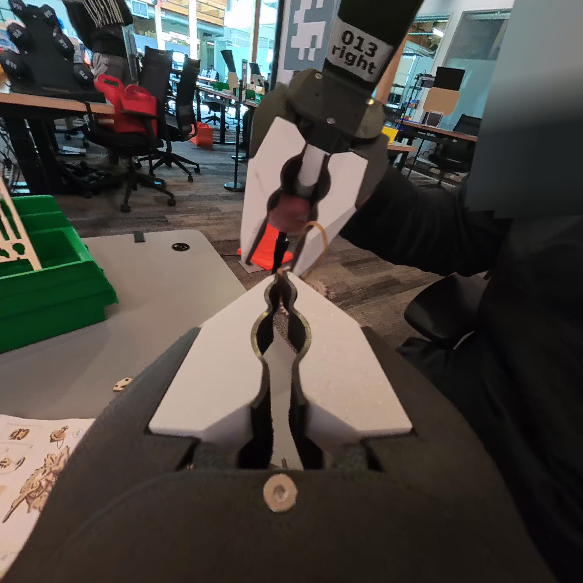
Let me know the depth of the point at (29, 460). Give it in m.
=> About 0.216 meters
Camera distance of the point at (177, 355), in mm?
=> About 81 millimeters
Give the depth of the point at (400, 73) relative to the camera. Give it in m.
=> About 5.244 meters
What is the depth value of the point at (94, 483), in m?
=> About 0.051 meters
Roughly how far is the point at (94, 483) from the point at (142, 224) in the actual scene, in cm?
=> About 227.0 centimeters
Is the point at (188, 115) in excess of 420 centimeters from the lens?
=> No
